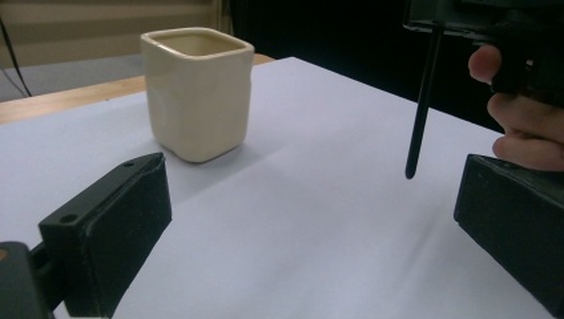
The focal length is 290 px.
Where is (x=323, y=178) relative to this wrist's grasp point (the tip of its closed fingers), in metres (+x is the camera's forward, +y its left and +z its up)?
(0.188, -0.034, -0.018)

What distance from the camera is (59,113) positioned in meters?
0.33

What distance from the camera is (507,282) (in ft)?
0.74

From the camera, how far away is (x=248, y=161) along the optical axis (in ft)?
1.00

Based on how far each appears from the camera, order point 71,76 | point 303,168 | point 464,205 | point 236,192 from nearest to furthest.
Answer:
1. point 464,205
2. point 236,192
3. point 303,168
4. point 71,76

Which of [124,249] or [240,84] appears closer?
[124,249]

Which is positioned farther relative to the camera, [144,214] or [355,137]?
[355,137]

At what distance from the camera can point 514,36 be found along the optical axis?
0.16 meters

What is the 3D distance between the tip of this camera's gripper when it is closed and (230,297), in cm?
12.2

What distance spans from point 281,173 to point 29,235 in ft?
0.67

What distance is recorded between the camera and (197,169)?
0.929 feet

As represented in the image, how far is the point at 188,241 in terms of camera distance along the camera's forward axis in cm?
21.6

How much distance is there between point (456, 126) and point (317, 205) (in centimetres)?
31.1

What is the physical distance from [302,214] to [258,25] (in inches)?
53.31

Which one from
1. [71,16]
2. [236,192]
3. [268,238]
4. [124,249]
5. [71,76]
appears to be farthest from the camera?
[71,76]

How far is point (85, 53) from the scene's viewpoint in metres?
1.34

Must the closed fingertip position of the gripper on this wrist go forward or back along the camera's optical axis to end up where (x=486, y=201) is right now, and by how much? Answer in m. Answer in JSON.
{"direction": "back", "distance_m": 0.029}

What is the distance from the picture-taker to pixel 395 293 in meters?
0.20

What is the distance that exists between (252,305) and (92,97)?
38.1 cm

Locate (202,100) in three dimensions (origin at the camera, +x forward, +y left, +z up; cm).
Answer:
(24.5, 6.7, 5.0)

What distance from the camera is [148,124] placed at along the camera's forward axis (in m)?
0.34

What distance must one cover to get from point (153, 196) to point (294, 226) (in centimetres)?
17.1

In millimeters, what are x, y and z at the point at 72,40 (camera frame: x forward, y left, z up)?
(1283, 939, 535)

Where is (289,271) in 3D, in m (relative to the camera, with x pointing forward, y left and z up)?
(0.207, -0.005, -0.080)

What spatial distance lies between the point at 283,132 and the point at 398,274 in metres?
0.21

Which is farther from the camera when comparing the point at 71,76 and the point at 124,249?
the point at 71,76

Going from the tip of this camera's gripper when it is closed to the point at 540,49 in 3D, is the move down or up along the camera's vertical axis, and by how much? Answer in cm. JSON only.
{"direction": "up", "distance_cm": 6.1}
